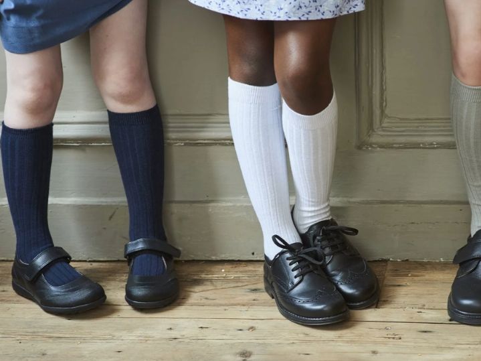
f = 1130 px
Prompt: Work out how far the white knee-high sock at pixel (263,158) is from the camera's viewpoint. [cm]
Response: 149.8cm

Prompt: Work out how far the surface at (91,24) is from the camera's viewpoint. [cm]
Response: 147.3cm

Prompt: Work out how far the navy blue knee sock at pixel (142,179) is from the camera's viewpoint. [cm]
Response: 156.0cm

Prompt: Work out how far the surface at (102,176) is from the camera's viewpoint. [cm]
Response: 164.4cm

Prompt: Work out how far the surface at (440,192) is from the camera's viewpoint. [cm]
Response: 161.1cm

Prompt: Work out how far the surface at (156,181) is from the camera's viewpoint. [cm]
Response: 157.3cm

